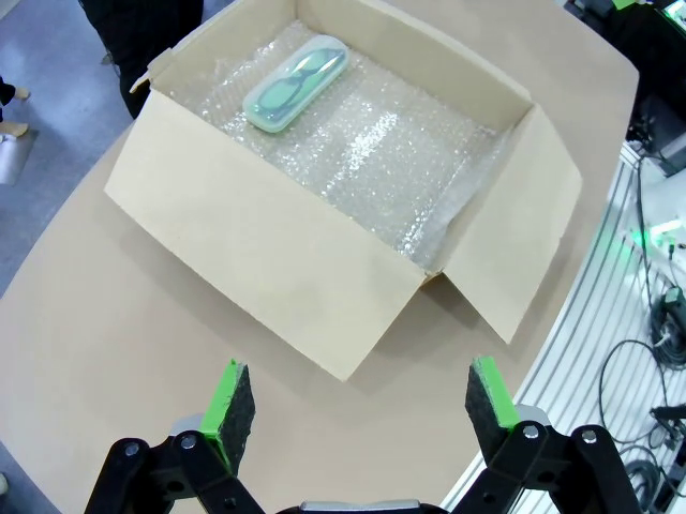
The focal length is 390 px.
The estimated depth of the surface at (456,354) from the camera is 41.3cm.
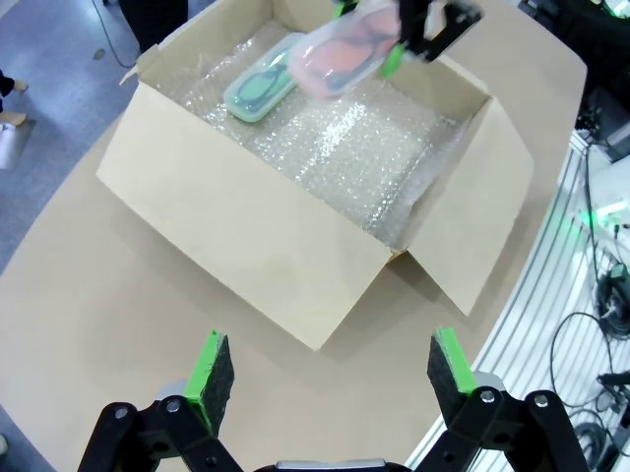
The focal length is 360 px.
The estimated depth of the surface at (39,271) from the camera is 38.3cm.
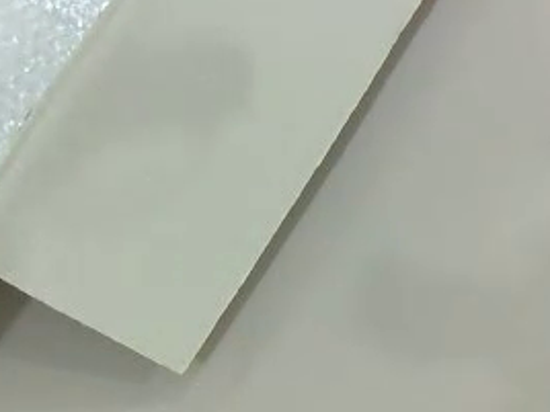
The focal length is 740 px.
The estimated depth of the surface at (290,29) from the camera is 33.7cm.
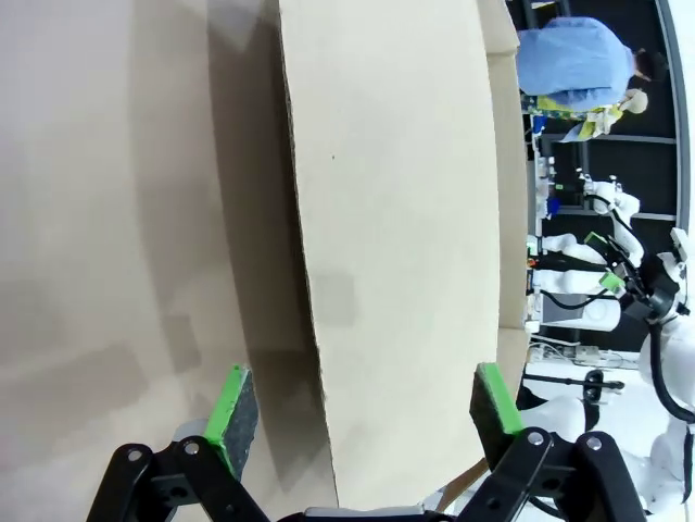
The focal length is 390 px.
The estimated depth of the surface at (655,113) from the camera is 303.3cm.
